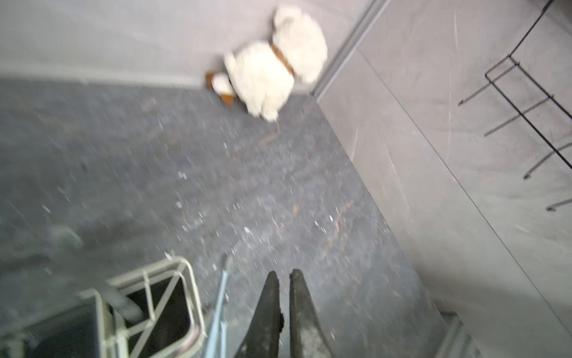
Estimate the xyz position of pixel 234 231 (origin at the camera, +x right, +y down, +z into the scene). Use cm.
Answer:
(-9.1, 10.0, 35.8)

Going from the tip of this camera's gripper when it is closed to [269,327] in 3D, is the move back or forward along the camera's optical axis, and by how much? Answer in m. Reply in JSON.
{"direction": "back", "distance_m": 0.032}

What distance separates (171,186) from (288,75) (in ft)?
1.094

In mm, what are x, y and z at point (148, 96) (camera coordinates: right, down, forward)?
(-279, -142, 407)

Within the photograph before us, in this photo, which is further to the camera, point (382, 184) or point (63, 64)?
point (382, 184)

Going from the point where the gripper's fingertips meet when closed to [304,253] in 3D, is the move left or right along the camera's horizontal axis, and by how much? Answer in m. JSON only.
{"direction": "right", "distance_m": 0.036}

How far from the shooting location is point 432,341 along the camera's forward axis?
1.434ft

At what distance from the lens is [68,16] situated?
317mm

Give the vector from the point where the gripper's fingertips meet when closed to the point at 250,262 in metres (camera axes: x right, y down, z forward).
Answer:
(-0.061, 0.096, 0.249)

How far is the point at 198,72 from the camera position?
0.491 m

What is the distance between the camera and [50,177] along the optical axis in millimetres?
278

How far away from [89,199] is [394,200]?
679mm

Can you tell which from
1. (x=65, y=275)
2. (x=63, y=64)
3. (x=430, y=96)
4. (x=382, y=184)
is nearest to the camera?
(x=65, y=275)

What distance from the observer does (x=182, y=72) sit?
47.2 cm

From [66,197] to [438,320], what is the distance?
752 mm

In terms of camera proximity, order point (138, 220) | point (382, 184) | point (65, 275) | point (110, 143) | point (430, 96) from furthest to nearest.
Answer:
point (382, 184)
point (430, 96)
point (110, 143)
point (138, 220)
point (65, 275)

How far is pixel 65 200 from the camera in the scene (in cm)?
27.3

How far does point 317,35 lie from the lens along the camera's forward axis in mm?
438

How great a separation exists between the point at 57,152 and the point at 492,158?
78.2 cm

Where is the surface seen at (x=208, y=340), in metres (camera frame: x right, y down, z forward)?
(-0.105, 0.215, 0.272)

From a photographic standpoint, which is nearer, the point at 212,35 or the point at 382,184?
the point at 212,35

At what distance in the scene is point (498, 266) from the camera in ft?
1.436

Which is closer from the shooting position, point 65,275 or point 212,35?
point 65,275

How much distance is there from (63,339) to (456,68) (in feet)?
2.470

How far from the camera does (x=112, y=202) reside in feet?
0.972

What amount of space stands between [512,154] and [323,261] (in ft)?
1.400

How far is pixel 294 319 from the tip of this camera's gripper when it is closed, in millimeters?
29
